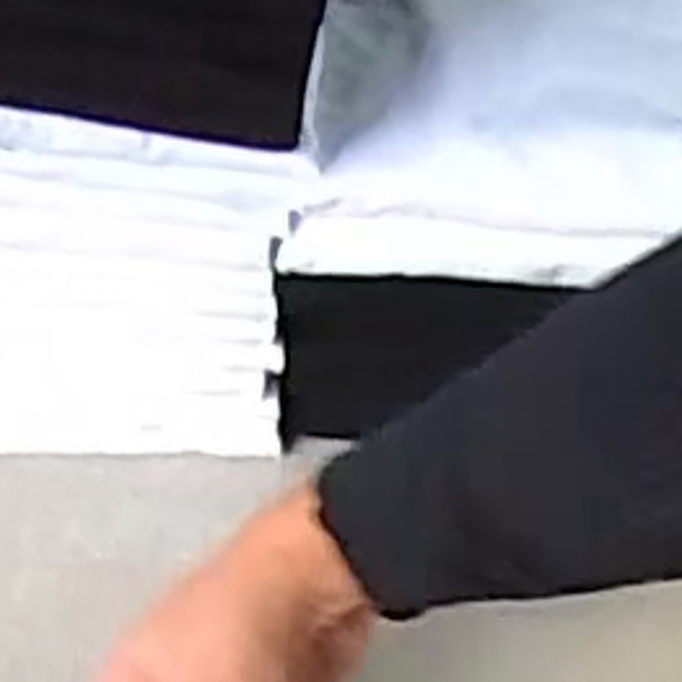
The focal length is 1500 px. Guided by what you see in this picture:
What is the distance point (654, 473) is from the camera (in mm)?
421

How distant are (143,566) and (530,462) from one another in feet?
0.983

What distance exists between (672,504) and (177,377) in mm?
330

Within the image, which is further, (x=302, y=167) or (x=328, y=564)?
(x=302, y=167)

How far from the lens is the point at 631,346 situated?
1.393ft

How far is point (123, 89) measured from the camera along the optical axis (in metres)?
0.597

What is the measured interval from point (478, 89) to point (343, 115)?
0.060 meters

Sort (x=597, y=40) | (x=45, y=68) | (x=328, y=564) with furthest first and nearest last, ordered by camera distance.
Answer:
(x=597, y=40), (x=45, y=68), (x=328, y=564)

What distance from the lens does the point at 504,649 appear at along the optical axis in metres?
0.620

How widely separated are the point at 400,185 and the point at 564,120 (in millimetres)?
79

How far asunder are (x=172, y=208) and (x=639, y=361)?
274mm

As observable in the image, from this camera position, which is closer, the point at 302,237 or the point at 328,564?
the point at 328,564

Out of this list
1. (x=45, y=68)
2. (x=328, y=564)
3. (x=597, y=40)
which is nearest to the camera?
(x=328, y=564)

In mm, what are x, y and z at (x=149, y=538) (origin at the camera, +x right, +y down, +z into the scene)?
(-90, 92, 703)

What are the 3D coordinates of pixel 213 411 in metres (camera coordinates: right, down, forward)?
(-0.061, 0.033, 0.716)

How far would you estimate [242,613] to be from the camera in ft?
1.629

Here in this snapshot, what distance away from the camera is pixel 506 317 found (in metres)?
0.652

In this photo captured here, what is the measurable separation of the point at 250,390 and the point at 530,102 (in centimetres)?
18.6

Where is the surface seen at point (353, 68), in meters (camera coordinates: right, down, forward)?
(0.006, -0.124, 0.676)

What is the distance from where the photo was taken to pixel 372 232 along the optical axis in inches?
24.86

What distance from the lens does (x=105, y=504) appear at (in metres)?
0.716

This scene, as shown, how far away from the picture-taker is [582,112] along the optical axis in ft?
2.117
